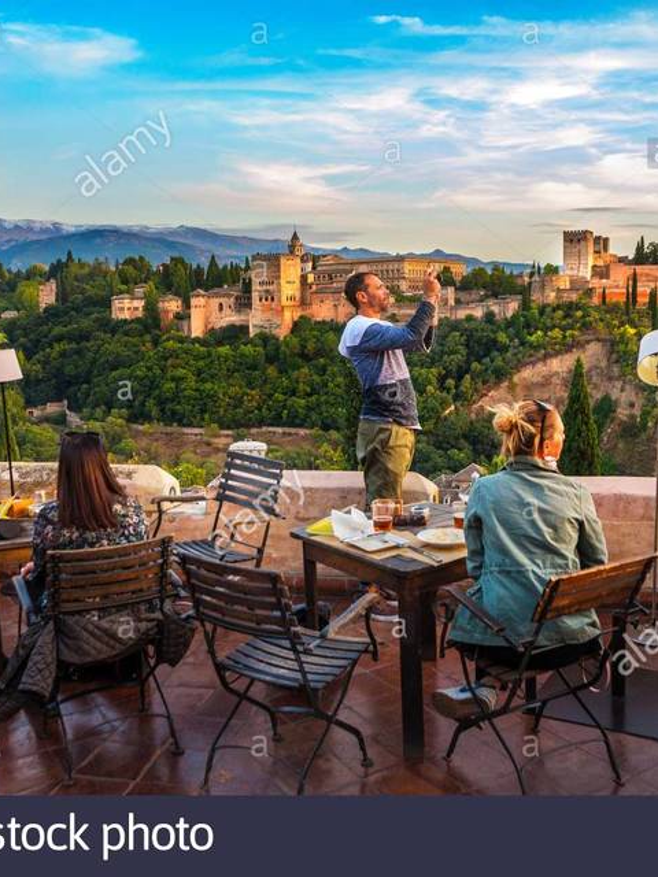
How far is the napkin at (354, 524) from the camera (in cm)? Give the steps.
Endpoints: (330, 524), (372, 524)
Actual span ≈ 16.8 cm
Span in the image = 372 - 330 = 42 px
Focal length ≈ 810 px
Depth = focal length · actual span / span in the image = 810 · 16.8 / 42 = 324.0 cm
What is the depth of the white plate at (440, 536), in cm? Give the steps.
Endpoints: (416, 538), (464, 536)
Actual span ≈ 18.4 cm
Span in the image = √((464 - 416)² + (538 - 536)²) = 48 px
Depth = focal length · actual span / span in the image = 810 · 18.4 / 48 = 310.5 cm
